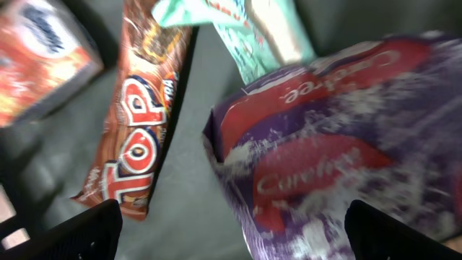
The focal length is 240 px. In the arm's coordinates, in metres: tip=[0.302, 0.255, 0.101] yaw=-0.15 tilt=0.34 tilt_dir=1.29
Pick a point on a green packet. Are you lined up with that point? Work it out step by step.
Green packet: at (258, 18)
Going straight down, the gripper lands at: (226, 161)
Offset right in the image ~ 0.017 m
Offset up in the image ~ 0.094 m
Image right, in the arm's axes = (cos(yaw), sin(yaw)) = (cos(-0.15), sin(-0.15)) = (0.989, -0.149)
Image up, in the arm's axes = (-sin(yaw), cos(yaw)) = (0.149, 0.989)
Move = offset right * image right + offset up * image up = 0.017 * (0.989, -0.149) + 0.094 * (0.149, 0.989) = (0.031, 0.090) m
New position = tip + move = (0.302, 0.255) + (0.031, 0.090) = (0.333, 0.345) m
Length of the move = sqrt(0.031**2 + 0.090**2) = 0.095 m
Lined up (within 0.02 m)? 0.095 >= 0.02, so no
